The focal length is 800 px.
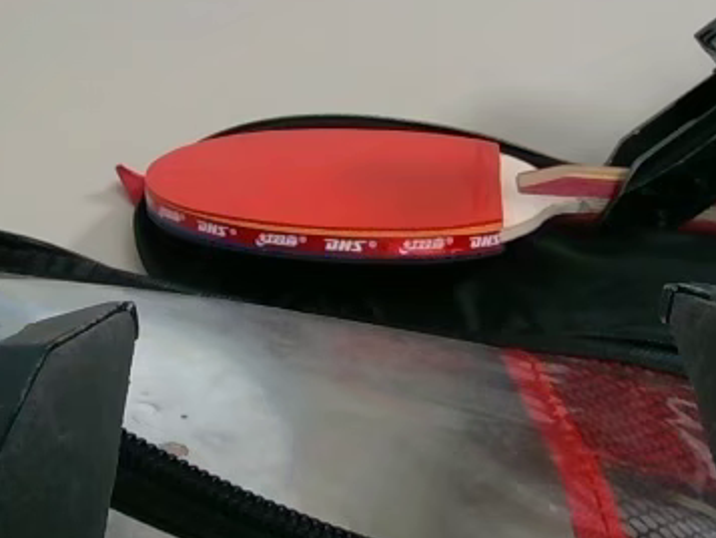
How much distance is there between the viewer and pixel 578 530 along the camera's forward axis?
178 mm

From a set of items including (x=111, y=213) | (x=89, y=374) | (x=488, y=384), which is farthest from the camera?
(x=111, y=213)

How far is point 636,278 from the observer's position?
266 mm

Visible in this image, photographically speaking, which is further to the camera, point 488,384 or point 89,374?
point 488,384

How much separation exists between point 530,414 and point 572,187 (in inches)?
3.56

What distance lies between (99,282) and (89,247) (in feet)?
0.299

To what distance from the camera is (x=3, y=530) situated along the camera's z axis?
64 millimetres

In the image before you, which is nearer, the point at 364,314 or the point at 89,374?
the point at 89,374

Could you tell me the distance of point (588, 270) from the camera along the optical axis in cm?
26.9

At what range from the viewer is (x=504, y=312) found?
10.08 inches

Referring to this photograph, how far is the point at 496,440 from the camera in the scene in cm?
20.2

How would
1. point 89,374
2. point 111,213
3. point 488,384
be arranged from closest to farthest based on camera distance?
point 89,374 → point 488,384 → point 111,213

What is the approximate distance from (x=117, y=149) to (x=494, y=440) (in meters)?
0.223

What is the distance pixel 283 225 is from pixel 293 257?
0.41 inches

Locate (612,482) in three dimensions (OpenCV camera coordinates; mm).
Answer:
(60, 50, 191)

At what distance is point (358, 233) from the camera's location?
0.245 m

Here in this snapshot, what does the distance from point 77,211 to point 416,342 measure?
0.500 ft

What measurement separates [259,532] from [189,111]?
0.955 ft

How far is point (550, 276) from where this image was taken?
0.268m

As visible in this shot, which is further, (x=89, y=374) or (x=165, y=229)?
(x=165, y=229)

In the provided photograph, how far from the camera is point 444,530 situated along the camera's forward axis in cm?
18.2

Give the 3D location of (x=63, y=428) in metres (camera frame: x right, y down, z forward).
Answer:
(-0.029, 0.016, 0.077)

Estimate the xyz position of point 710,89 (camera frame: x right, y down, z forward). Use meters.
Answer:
(0.117, -0.060, 0.264)
